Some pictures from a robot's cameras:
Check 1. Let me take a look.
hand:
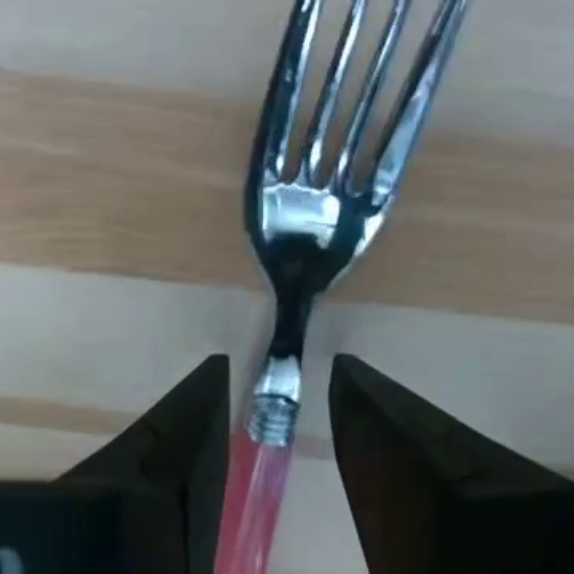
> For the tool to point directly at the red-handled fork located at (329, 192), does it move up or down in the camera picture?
Up
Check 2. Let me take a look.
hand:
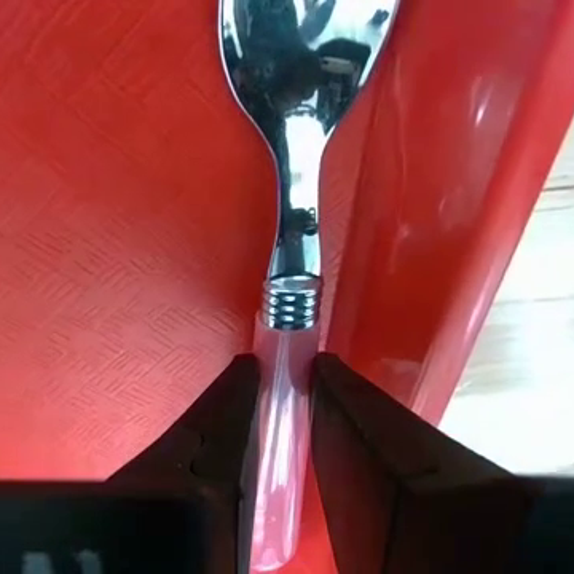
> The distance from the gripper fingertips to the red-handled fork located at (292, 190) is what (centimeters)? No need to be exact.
4 centimeters
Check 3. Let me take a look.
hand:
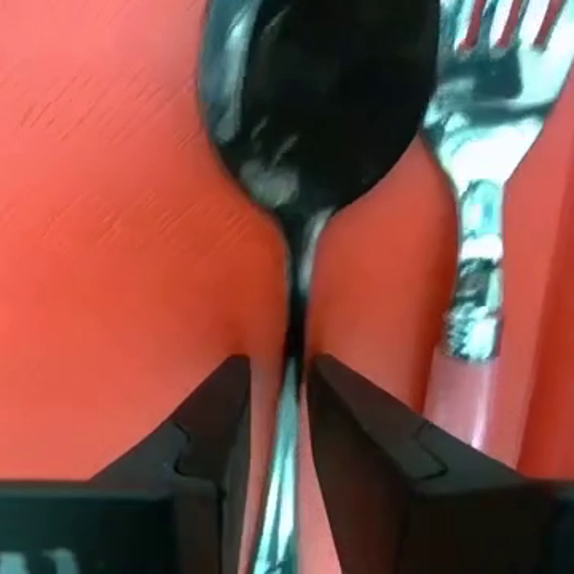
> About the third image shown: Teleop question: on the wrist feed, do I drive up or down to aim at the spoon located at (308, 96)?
Up
